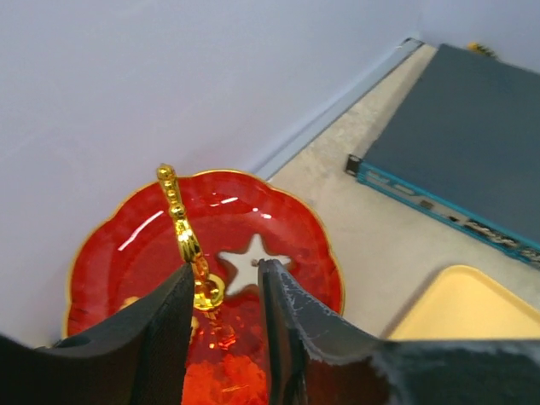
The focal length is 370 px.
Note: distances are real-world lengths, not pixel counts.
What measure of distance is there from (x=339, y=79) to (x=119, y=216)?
478mm

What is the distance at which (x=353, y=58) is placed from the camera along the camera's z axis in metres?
0.598

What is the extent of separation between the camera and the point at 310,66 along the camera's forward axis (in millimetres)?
520

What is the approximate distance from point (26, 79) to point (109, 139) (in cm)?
9.2

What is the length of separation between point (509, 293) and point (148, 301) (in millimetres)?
459

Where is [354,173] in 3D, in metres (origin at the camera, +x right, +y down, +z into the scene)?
(0.118, -0.041, 0.523)

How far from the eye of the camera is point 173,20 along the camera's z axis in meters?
0.321

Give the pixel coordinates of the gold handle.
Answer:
(178, 215)

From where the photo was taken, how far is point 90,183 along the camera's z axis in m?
0.353

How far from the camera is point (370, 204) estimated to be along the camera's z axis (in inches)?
20.10

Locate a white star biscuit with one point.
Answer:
(252, 257)

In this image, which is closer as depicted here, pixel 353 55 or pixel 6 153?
pixel 6 153

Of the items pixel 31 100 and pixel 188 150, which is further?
pixel 188 150

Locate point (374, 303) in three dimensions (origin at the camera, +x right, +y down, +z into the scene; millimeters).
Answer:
(124, 121, 440)

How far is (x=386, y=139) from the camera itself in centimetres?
51.2

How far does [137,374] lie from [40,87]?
0.274 meters

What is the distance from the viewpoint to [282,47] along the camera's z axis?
452 mm

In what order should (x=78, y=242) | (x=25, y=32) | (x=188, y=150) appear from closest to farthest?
1. (x=25, y=32)
2. (x=78, y=242)
3. (x=188, y=150)

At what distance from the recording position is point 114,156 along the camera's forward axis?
35.6 centimetres
